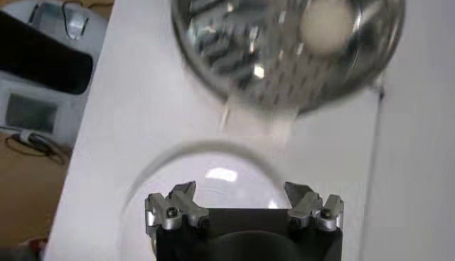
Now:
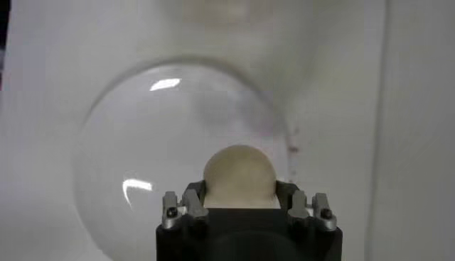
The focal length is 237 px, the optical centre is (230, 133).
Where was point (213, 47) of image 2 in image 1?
[237, 139]
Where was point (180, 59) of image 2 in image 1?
[211, 147]
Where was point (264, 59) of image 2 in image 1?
[276, 150]
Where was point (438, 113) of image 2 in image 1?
[412, 204]
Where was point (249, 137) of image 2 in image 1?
hidden
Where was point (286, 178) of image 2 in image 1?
hidden
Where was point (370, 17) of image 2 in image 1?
[362, 121]
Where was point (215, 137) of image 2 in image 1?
hidden
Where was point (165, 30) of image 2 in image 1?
[201, 123]
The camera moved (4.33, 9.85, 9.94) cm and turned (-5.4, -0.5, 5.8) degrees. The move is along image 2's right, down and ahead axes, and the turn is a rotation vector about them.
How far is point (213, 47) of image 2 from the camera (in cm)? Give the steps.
In image 1: (237, 139)
Lens distortion: small
Corrected for the turn = (237, 139) rotated by (5.4, 0.5, -5.8) degrees = (239, 116)
Parallax in y = 116 − 47 = 69 px
Pixels from centre = 116 − 133 = -17 px
Depth = (focal length × move down − pixels from centre × move ahead) ÷ parallax = (237 × 9.85 − (-17) × 9.94) ÷ 69 = (2334.45 − (-168.98)) ÷ 69 = 2503.43 ÷ 69 = 36.3 cm
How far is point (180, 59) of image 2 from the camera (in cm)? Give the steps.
In image 1: (211, 147)
Lens distortion: small
Corrected for the turn = (211, 147) rotated by (5.4, 0.5, -5.8) degrees = (213, 126)
Parallax in y = 126 − 59 = 67 px
Pixels from centre = 126 − 133 = -7 px
Depth = (focal length × move down − pixels from centre × move ahead) ÷ parallax = (237 × 9.85 − (-7) × 9.94) ÷ 67 = (2334.45 − (-69.58)) ÷ 67 = 2404.03 ÷ 67 = 35.9 cm
